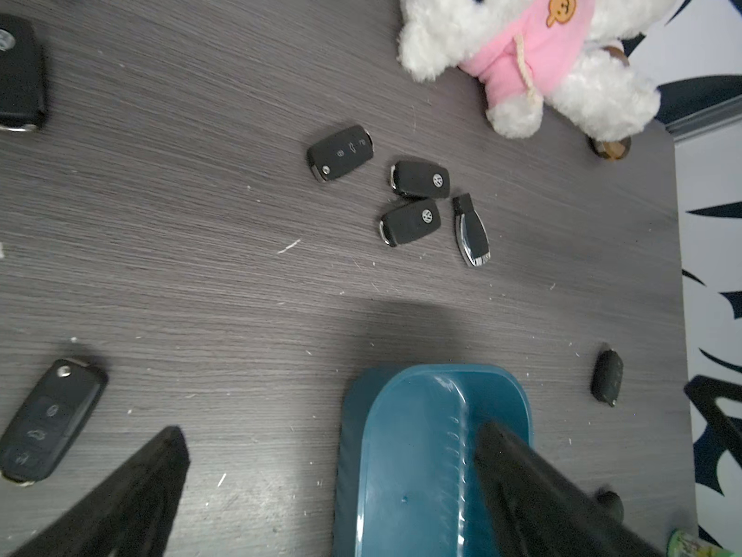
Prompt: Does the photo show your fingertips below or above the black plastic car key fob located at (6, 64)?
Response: below

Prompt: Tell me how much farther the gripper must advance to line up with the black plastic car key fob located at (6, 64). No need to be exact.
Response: 0.17 metres

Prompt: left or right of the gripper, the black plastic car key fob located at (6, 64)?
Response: left

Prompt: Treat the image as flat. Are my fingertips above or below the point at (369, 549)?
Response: above

